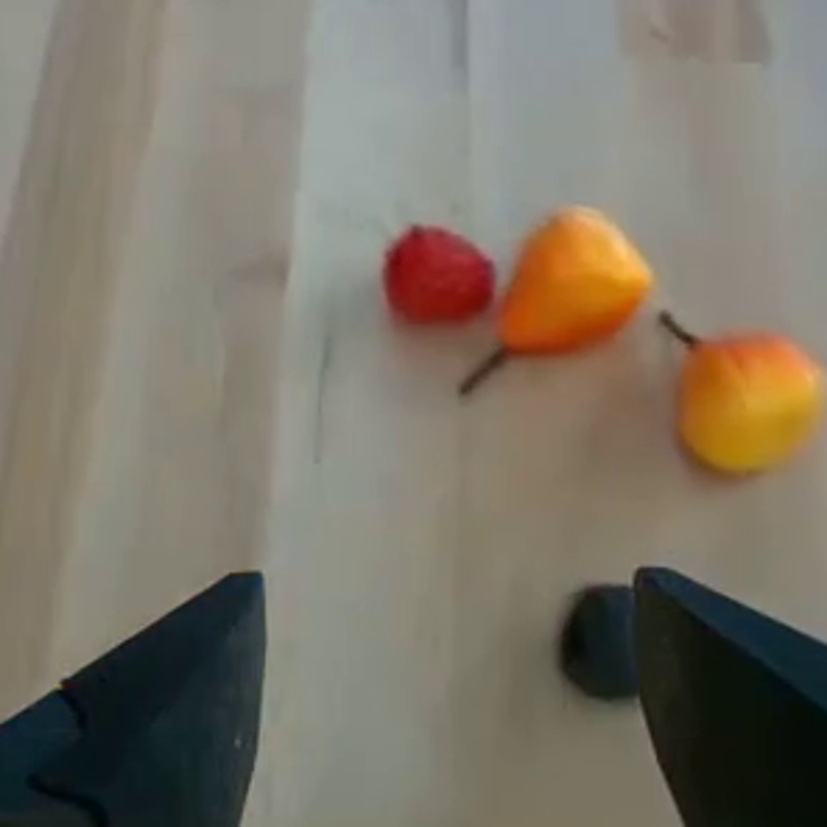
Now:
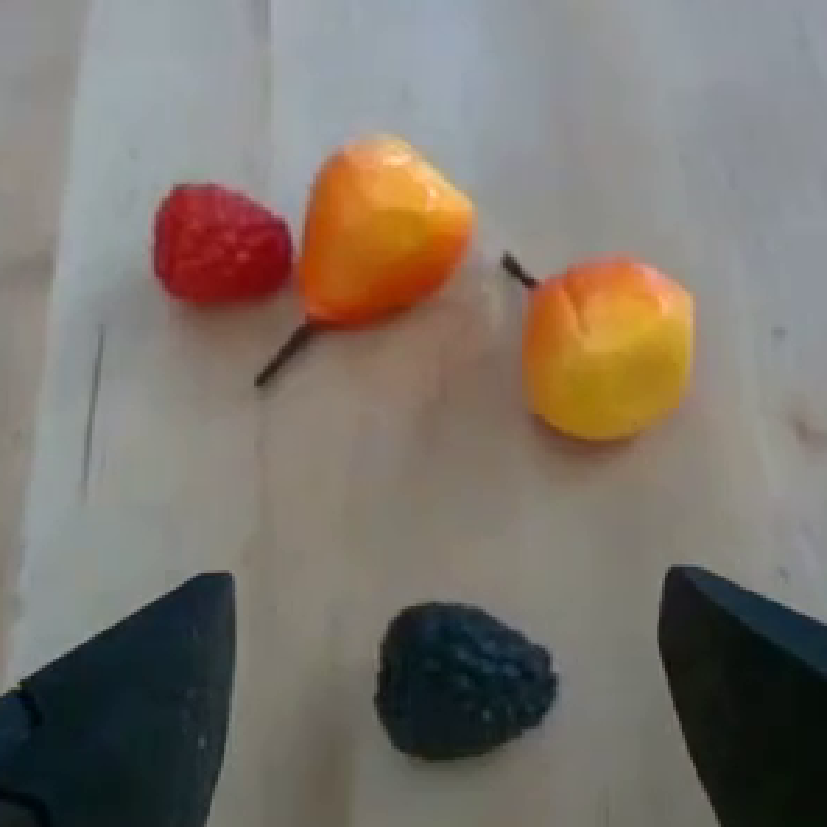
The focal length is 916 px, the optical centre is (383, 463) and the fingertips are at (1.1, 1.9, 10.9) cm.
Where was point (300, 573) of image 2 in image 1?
[488, 548]
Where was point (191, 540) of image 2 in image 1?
[402, 512]
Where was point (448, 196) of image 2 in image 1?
[636, 267]
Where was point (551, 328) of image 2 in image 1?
[716, 382]
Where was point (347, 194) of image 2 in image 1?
[558, 256]
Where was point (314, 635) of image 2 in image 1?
[500, 599]
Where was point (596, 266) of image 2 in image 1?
[750, 337]
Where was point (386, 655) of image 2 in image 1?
[573, 622]
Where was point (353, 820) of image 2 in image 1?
[517, 754]
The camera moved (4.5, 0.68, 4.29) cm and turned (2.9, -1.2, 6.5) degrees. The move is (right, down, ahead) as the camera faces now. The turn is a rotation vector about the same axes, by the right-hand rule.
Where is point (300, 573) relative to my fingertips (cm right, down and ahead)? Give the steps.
In image 1: (488, 548)
Lens distortion: small
Without the rotation = (488, 548) rotated by (-2.9, 1.2, -6.5) degrees = (520, 582)
Shift in x = 520 - 300 = 220 px
Pixels from centre = 520 - 383 = 137 px
Depth = (focal length * move right - pixels from centre * move ahead) / shift = (916 * 4.5 - 137 * 4.29) / 220 = (4122 - 587.73) / 220 = 3534.27 / 220 = 16.1 cm
Right of the camera = (x - centre x) * depth / focal length = (300 - 383) * 16.1 / 916 = -1.5 cm
Down from the camera = (y - centre y) * depth / focal length = (573 - 463) * 16.1 / 916 = 1.9 cm
Offset = (right, down, depth) - fingertips = (-1.5, 1.9, 16.1) - (1.1, 1.9, 10.9) = (-2.6, 0.0, 5.2) cm
Between the fingers? no
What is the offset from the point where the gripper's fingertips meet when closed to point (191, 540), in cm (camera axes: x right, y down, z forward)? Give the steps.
In image 1: (402, 512)
Lens distortion: small
Without the rotation = (402, 512) rotated by (-2.9, 1.2, -6.5) degrees = (429, 555)
Shift in x = 429 - 191 = 238 px
Pixels from centre = 429 - 383 = 46 px
Depth = (focal length * move right - pixels from centre * move ahead) / shift = (916 * 4.5 - 46 * 4.29) / 238 = (4122 - 197.34) / 238 = 3924.66 / 238 = 16.5 cm
Right of the camera = (x - centre x) * depth / focal length = (191 - 383) * 16.5 / 916 = -3.5 cm
Down from the camera = (y - centre y) * depth / focal length = (540 - 463) * 16.5 / 916 = 1.4 cm
Offset = (right, down, depth) - fingertips = (-3.5, 1.4, 16.5) - (1.1, 1.9, 10.9) = (-4.6, -0.5, 5.6) cm
Between the fingers? no
